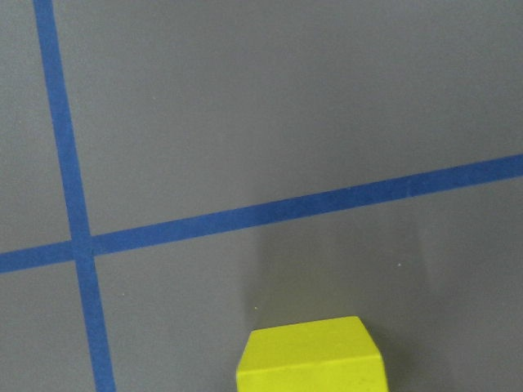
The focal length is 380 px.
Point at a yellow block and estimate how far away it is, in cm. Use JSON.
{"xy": [310, 360], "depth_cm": 13.2}
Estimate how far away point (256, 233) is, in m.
0.182
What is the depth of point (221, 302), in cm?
18.2
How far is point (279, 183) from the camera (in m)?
0.182
